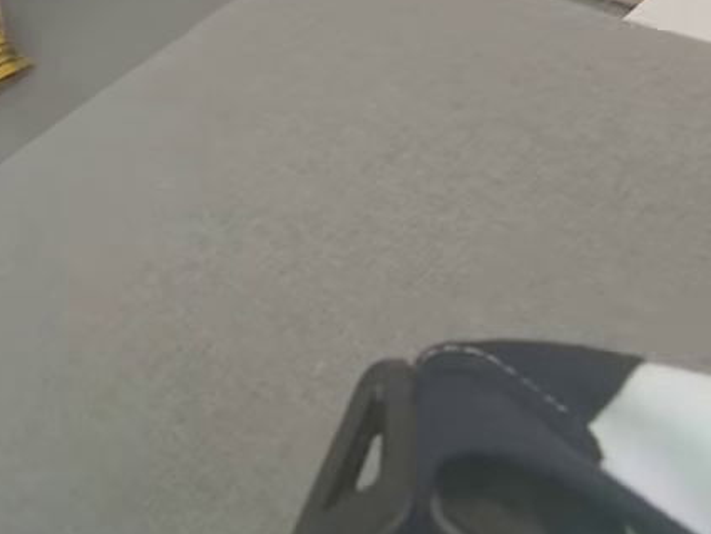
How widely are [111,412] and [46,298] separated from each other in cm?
9.0

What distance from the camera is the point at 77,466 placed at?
32.8 cm

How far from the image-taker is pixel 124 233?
0.41m

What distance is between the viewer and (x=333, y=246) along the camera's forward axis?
361mm

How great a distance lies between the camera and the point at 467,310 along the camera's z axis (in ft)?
1.04

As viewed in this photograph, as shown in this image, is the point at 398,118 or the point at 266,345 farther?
the point at 398,118

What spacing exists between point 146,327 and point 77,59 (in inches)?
41.59

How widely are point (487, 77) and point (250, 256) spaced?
153mm

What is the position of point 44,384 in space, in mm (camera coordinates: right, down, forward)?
(-134, 51, 364)

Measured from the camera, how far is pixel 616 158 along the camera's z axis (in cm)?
35.5

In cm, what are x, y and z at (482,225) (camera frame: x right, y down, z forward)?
(5.5, -1.7, 34.6)

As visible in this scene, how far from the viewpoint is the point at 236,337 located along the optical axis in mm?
345

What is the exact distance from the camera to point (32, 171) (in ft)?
1.61

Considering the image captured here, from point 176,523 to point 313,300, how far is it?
0.10 metres

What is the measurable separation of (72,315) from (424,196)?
171 mm

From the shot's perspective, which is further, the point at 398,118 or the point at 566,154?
the point at 398,118

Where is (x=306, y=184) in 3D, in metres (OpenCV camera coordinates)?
(-0.021, -0.039, 0.396)

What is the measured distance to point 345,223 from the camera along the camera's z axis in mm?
369

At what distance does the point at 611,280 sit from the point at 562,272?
0.02 m

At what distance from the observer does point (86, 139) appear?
495mm
